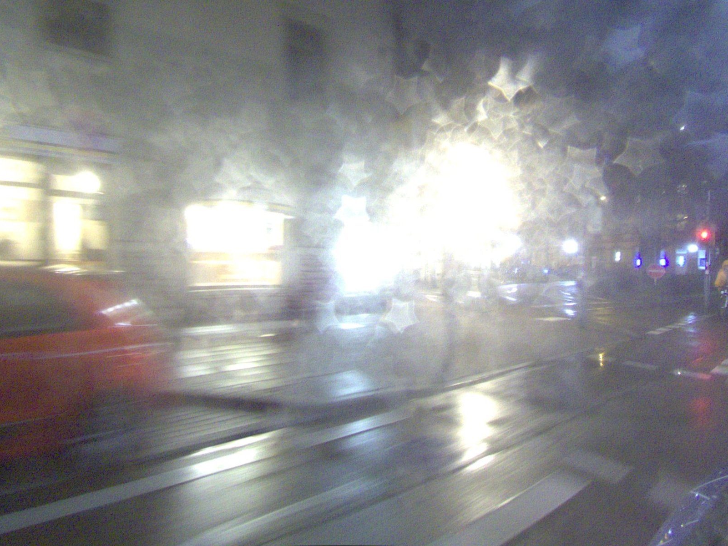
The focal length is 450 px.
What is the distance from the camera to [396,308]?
12.8 meters

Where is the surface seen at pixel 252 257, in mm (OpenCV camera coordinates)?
(-2746, -356, 10994)

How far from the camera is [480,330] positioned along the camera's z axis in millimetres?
9738

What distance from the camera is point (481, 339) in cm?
873

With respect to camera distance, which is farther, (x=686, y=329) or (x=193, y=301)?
(x=686, y=329)

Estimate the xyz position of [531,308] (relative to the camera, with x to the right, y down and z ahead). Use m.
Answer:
(5.23, 1.07, 14.48)

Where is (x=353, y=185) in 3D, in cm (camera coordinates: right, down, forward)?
(-29, -227, 1219)

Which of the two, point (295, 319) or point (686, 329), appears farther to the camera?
point (686, 329)

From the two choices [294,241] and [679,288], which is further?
[679,288]

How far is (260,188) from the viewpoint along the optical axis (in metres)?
9.48

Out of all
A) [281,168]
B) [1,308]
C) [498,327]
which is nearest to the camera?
[1,308]

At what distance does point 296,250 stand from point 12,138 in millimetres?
6010

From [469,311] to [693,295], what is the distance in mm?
13617

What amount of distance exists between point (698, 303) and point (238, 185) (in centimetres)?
1798

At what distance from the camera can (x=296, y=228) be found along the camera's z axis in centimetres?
1121

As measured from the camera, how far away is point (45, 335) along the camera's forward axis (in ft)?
10.3

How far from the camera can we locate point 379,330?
908cm

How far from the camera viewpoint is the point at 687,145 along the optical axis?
24.5m

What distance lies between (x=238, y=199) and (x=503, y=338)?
5.94 meters

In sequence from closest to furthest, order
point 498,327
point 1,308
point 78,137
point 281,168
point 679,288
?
point 1,308, point 78,137, point 498,327, point 281,168, point 679,288

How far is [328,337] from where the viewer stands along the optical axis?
821 cm

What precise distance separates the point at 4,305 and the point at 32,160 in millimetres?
6306

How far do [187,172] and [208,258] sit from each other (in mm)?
1933
